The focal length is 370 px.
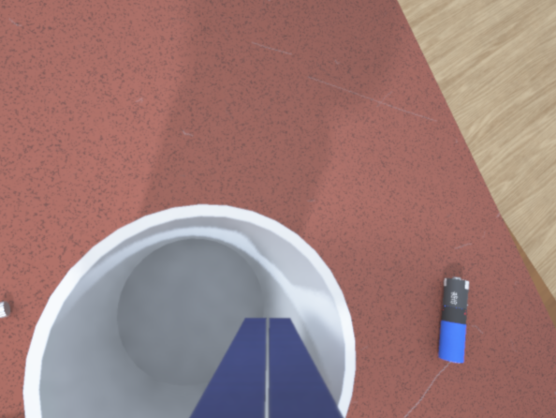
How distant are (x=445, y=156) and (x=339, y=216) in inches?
3.66

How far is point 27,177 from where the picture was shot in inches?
7.46

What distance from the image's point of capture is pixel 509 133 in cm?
141.1

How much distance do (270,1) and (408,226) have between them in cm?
17.2

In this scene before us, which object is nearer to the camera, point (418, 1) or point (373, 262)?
point (373, 262)

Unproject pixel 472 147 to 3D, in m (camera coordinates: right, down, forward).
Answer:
(0.719, -0.227, 1.357)

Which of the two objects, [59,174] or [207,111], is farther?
[207,111]

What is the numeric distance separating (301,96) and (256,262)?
115 millimetres

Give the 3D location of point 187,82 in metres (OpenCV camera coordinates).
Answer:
(-0.053, -0.074, 0.217)

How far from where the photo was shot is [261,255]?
157 millimetres

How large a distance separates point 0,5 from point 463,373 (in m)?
0.346

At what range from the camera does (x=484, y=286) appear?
25.1 cm

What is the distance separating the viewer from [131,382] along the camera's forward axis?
0.533ft

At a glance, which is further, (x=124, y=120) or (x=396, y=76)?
(x=396, y=76)

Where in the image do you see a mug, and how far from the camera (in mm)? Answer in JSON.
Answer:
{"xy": [176, 320], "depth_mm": 194}

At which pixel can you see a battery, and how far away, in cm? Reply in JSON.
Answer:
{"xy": [453, 320], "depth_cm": 22.7}

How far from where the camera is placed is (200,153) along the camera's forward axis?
0.701ft

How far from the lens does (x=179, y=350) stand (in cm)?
19.3

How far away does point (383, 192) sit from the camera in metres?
0.241
